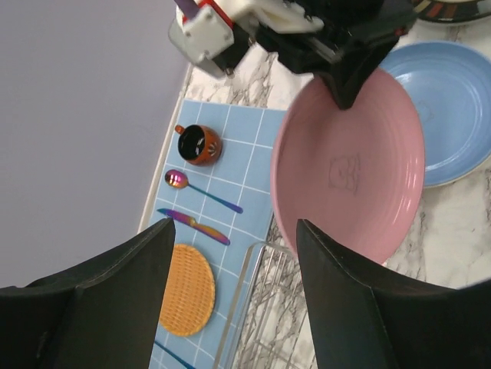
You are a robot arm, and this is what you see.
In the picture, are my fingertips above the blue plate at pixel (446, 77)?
No.
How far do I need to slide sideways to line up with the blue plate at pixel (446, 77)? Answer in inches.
From here, 10.9 inches right.
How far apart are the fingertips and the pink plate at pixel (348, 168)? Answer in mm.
The pink plate at pixel (348, 168) is 197 millimeters away.
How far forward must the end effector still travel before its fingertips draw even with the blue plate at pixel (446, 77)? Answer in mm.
294 millimeters ahead.
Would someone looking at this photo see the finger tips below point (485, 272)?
No.
